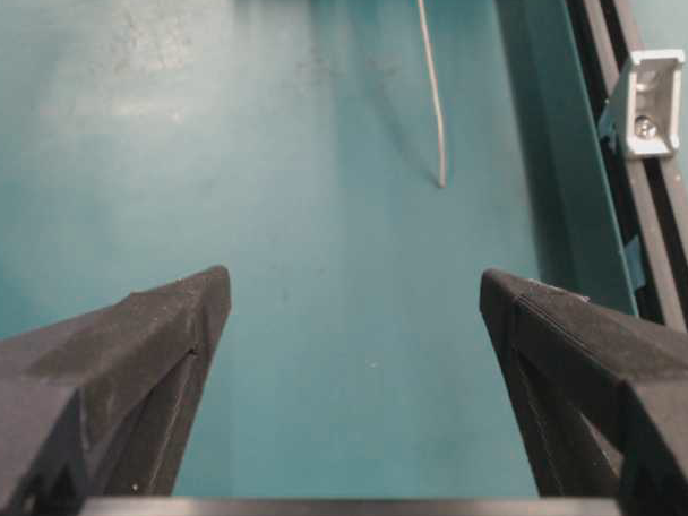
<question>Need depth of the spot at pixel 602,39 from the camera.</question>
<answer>Around 11.7 in</answer>
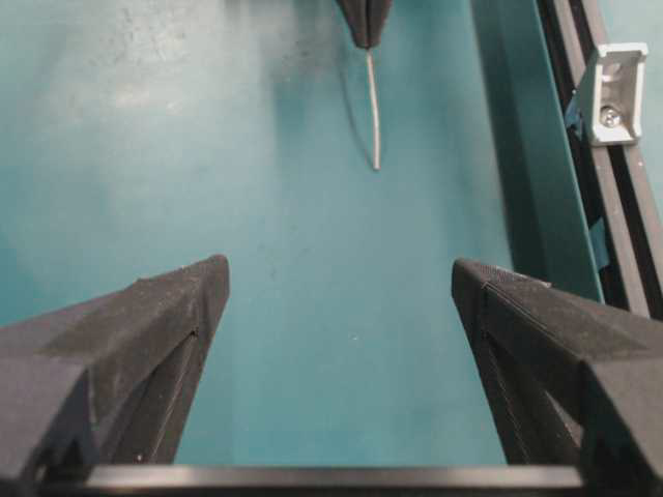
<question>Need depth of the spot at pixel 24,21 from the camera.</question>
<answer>Around 13.8 in</answer>
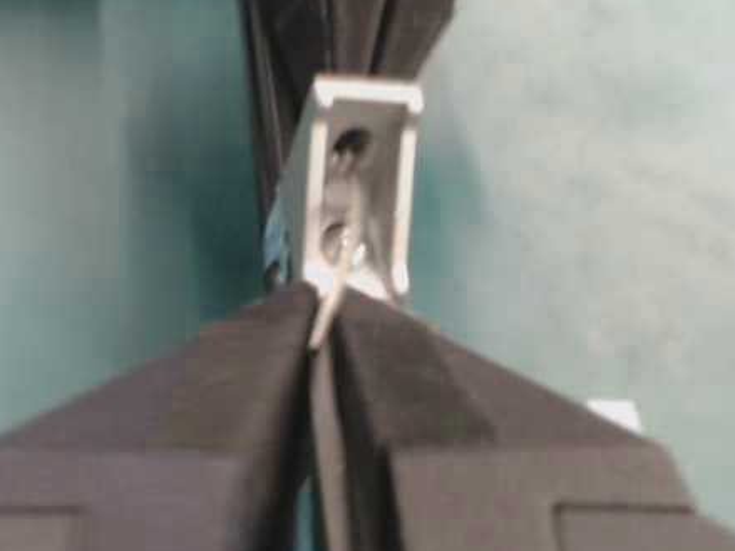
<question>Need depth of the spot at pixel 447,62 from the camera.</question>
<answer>Around 11.4 in</answer>
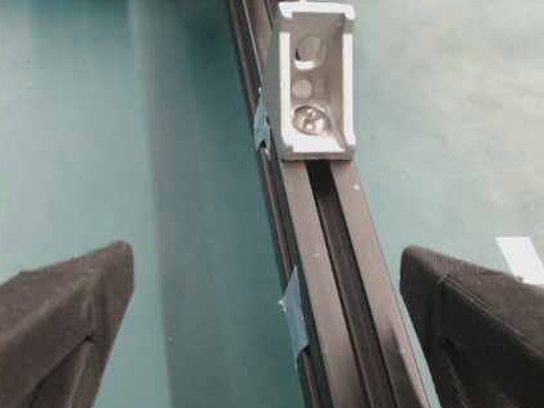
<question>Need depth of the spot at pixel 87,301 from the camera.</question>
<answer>Around 5.4 in</answer>
